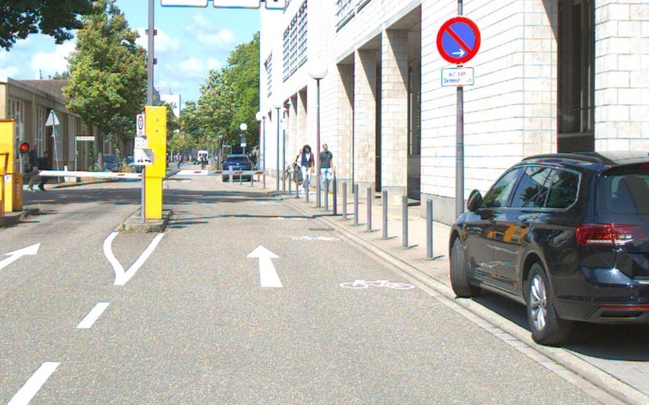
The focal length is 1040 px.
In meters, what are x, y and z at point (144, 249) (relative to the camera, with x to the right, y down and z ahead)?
(-2.81, 0.71, 16.14)

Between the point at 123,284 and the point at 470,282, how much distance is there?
12.9 ft

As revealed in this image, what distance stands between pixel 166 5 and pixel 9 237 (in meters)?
6.52

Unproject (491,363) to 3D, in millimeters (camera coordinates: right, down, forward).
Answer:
(1222, 1133, 7861)

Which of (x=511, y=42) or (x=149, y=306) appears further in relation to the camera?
(x=511, y=42)

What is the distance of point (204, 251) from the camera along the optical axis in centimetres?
1586

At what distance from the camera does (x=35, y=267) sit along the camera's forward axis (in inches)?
530

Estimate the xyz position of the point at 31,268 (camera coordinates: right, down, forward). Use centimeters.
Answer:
(-381, 83, 1329)

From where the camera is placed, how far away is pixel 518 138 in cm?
1705

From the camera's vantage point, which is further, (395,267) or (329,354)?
(395,267)

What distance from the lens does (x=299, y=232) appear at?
20.8 metres

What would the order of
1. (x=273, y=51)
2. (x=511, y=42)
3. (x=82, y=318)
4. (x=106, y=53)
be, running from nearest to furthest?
(x=82, y=318) → (x=511, y=42) → (x=106, y=53) → (x=273, y=51)

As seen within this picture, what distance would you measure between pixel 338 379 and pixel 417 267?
7007 millimetres

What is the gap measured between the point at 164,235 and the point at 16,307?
8.79 m

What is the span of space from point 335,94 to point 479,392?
3378 cm

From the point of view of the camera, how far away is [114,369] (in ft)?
23.9

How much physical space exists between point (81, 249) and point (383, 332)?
26.6ft

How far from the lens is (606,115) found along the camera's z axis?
13442mm

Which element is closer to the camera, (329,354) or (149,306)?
(329,354)

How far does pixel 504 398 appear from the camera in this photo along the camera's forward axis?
6.78 meters

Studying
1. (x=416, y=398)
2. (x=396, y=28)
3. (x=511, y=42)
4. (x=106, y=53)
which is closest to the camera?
(x=416, y=398)

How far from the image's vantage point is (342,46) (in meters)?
38.2

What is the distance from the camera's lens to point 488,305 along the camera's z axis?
10.6 metres
